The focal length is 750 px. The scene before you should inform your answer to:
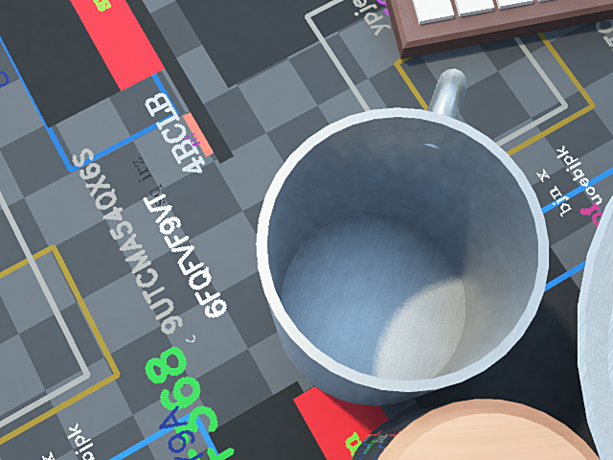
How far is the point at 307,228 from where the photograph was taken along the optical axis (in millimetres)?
310

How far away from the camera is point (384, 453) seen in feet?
0.678

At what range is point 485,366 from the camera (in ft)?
0.687

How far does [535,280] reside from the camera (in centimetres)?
21.6

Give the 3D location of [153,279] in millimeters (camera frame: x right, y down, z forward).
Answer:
(-67, 22, 328)

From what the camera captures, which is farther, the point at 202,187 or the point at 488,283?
the point at 202,187

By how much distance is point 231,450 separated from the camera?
12.18 inches

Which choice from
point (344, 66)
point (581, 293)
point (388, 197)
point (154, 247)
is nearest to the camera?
point (581, 293)

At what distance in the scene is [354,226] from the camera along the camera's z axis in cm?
33.0

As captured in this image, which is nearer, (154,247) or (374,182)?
(374,182)

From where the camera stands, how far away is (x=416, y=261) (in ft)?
1.069

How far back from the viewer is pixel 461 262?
314 mm

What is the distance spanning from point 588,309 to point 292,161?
5.30 inches

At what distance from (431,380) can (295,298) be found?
121 millimetres

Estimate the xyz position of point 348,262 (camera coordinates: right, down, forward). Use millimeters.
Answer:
(18, 14, 326)

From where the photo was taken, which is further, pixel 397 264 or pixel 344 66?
pixel 344 66

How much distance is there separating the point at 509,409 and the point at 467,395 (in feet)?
0.359

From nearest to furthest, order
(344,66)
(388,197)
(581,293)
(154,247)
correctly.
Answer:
(581,293)
(388,197)
(154,247)
(344,66)

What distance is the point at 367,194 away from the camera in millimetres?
302

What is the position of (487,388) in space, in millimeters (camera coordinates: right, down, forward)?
(76, 67, 316)

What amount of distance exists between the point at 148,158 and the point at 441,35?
14.5 cm

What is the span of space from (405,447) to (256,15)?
23.2cm

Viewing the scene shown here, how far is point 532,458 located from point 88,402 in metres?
0.190
